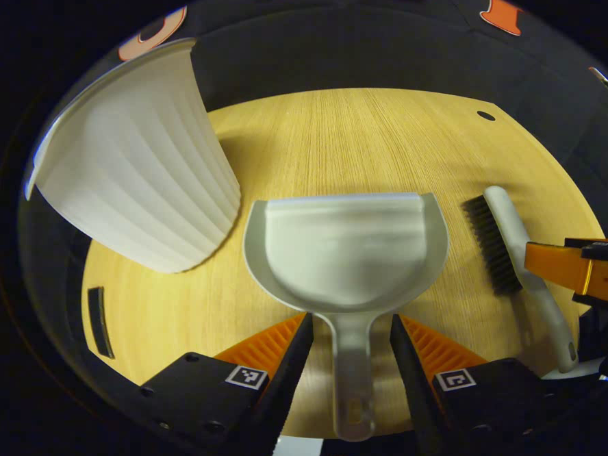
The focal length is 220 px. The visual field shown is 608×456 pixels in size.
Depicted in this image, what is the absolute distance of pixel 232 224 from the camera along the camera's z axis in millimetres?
249

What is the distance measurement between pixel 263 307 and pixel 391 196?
17.9cm

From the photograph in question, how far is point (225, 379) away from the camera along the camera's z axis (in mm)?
66

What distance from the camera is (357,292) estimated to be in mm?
185

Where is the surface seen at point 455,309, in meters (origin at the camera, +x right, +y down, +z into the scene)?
(0.140, 0.089, 0.157)

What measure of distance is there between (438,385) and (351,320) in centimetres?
8.4

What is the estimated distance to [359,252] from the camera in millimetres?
202

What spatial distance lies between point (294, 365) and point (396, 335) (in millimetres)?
66

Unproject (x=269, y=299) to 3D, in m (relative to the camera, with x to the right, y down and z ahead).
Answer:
(-0.036, 0.078, 0.203)

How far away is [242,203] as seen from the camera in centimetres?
27.4

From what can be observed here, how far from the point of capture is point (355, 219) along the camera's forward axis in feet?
0.699

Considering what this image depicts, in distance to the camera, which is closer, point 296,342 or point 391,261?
point 296,342

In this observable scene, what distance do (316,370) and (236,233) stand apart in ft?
0.608

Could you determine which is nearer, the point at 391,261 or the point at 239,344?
the point at 239,344

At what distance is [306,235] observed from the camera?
0.219 m

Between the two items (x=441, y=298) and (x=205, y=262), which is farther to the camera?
(x=205, y=262)

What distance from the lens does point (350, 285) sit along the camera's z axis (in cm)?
19.0
